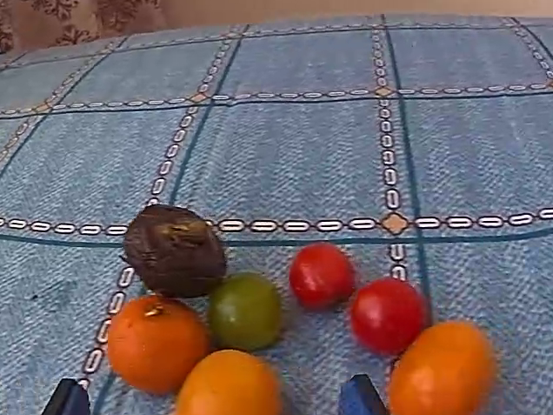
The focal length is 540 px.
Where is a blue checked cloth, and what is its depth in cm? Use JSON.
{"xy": [393, 129], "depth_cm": 29.3}
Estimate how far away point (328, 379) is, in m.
0.19
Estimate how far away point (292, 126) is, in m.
0.32
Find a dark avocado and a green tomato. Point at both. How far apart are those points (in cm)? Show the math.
Dark avocado: at (175, 251), depth ≈ 19.6 cm
Green tomato: at (244, 311), depth ≈ 20.2 cm
Difference in the image plane ≈ 3.5 cm
Depth difference = 20.2 − 19.6 = 0.6 cm
Distance = √(difference in the image plane² + depth difference²) = √(3.5² + 0.6²) = 3.6 cm
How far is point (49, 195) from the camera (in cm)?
31.2
